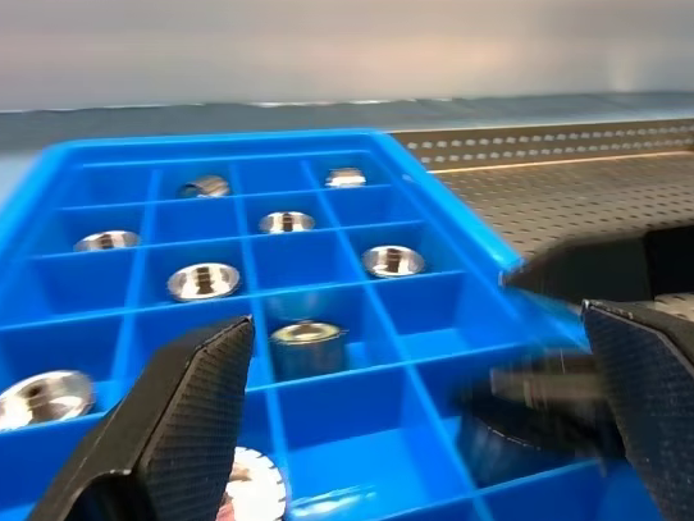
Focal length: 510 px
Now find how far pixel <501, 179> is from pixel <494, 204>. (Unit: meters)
0.062m

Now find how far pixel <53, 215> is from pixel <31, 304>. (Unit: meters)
0.060m

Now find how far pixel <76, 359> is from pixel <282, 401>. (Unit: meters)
0.093m

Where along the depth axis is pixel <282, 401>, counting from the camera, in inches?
7.1in

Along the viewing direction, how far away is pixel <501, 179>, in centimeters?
47.0cm

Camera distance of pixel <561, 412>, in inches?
5.7in

